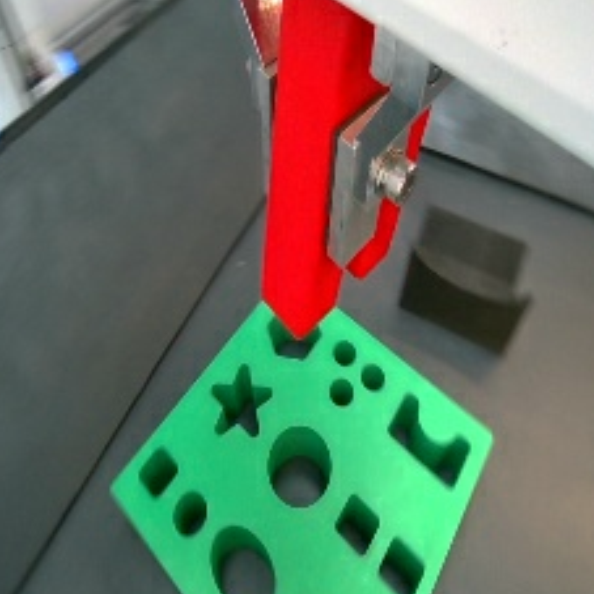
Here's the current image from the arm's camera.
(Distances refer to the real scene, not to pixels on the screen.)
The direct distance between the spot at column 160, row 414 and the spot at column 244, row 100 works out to 0.326 metres.
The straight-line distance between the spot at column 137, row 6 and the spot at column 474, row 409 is 0.867 metres.
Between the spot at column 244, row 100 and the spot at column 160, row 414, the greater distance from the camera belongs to the spot at column 244, row 100.
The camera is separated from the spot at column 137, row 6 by 0.848 metres.
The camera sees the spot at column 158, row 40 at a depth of 0.473 metres.
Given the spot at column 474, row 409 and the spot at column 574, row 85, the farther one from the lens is the spot at column 474, row 409.
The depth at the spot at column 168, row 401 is 0.422 metres.
